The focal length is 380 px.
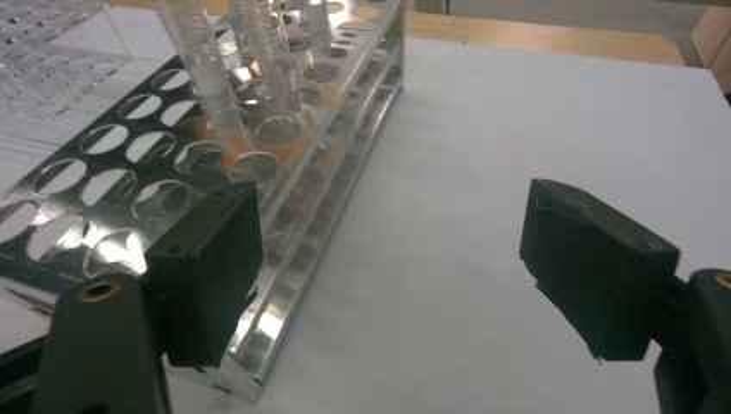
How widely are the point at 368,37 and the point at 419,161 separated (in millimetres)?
84

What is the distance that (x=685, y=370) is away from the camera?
0.064 meters

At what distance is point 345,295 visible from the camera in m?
0.187

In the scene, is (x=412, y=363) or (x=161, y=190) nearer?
(x=161, y=190)

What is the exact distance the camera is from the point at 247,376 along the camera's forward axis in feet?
0.456

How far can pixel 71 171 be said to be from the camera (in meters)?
0.144

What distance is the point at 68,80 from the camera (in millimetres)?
255

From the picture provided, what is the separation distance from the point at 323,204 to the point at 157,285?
0.131 metres

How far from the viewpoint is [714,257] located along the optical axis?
0.194 metres

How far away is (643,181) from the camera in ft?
0.753

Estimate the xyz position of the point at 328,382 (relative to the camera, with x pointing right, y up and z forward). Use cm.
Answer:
(-1.6, -7.5, 16.2)

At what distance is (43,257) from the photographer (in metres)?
0.119

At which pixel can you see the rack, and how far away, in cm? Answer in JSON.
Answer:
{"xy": [147, 181], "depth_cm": 13.9}

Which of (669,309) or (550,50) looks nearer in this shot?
(669,309)

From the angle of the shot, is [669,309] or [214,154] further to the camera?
[214,154]

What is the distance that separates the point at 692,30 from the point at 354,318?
7.684 ft

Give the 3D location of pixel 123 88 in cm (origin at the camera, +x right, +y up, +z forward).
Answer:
(-19.3, 9.5, 29.7)
